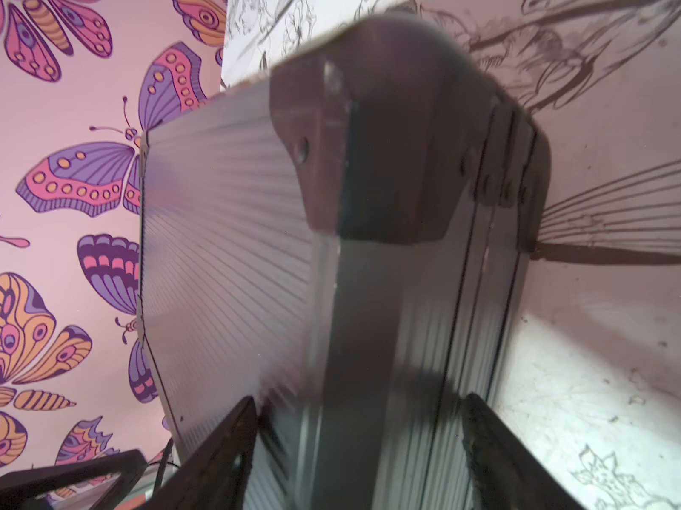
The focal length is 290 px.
[request] Pixel <249, 274> or pixel <135, 339>: which one is nearer the camera?
[reply] Pixel <249, 274>.
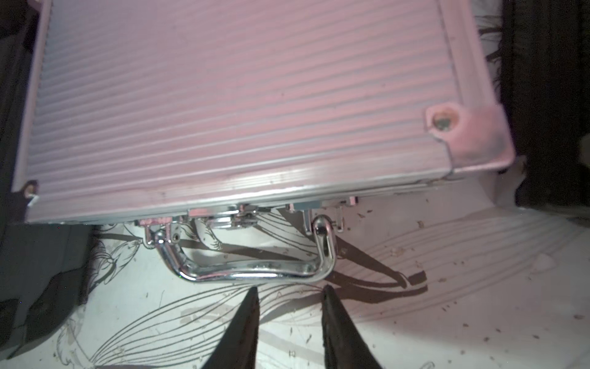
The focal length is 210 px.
[request] Pixel <84, 89> or pixel <281, 56>: which one is nearer the camera?
[reply] Pixel <281, 56>.
